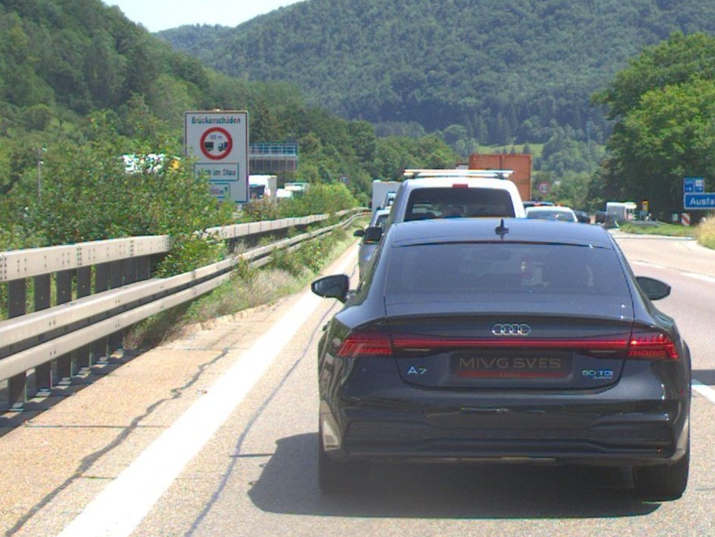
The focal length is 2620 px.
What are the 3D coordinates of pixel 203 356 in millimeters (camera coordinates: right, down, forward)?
(-1464, 831, 25041)

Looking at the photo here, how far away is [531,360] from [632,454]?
0.63 m

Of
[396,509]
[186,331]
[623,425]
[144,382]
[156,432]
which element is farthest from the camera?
[186,331]

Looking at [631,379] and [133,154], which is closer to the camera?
[631,379]

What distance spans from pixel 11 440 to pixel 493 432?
16.8 ft

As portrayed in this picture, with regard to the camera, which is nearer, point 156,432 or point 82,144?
point 156,432

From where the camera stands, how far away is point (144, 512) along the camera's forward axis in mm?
12779

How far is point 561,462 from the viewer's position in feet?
39.3

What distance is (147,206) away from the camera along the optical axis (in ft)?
92.8

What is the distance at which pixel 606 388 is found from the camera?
1208 cm

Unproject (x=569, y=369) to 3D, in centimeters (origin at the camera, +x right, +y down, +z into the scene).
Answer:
(98, 47, 1216)

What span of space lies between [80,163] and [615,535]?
58.5ft

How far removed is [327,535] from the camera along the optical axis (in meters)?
11.8

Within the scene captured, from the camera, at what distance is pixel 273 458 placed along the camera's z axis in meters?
15.4

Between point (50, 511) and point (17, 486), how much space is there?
1.03 m

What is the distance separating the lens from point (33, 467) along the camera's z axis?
1478 cm

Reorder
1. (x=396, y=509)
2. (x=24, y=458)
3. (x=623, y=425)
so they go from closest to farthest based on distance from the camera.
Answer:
(x=623, y=425), (x=396, y=509), (x=24, y=458)

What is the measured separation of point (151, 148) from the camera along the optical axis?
29.5m

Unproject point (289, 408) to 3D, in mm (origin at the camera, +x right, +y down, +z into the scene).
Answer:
(-495, 1017, 19204)

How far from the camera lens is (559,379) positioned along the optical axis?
39.6 feet

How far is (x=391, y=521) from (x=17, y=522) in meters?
1.75

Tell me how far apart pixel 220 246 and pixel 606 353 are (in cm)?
1765

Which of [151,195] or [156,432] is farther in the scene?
[151,195]
